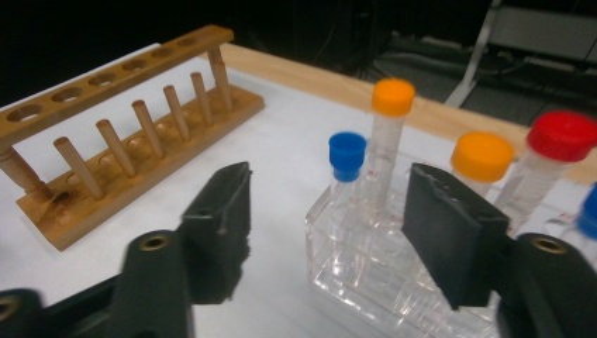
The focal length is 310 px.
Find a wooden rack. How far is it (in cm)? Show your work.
Position in the image: (66, 204)
Edges: (103, 71), (154, 184)
Size in the image = sqrt((154 - 103)^2 + (184 - 71)^2) = 124 px
Real size: about 10.6 cm
Distance from the camera = focal length * real size / size in the image = 310 * 10.6 / 124 = 26.5 cm
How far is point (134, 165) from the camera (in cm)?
26.6
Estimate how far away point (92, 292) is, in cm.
6.0
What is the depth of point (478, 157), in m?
0.118
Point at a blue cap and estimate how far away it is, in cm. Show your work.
Position in the image: (347, 142)
Edges: (347, 133), (347, 180)
Size in the image = 180 - 133 = 47 px
Real size: about 2.2 cm
Distance from the camera = focal length * real size / size in the image = 310 * 2.2 / 47 = 14.5 cm
